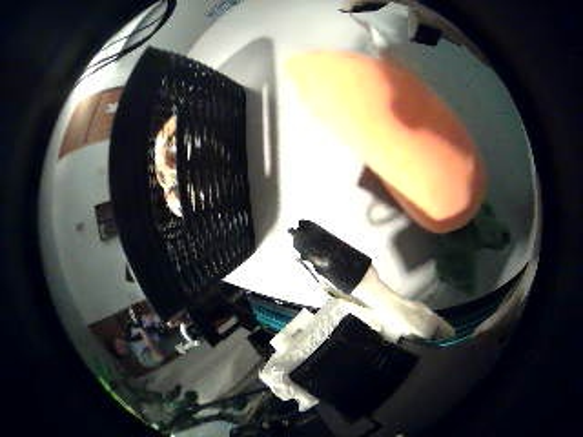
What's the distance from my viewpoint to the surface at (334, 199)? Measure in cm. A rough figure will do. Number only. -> 12
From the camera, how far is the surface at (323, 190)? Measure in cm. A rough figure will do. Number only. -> 12
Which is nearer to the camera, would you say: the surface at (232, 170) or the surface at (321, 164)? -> surface at (321, 164)
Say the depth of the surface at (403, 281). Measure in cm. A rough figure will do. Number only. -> 10
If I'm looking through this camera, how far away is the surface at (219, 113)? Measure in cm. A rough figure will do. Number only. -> 11
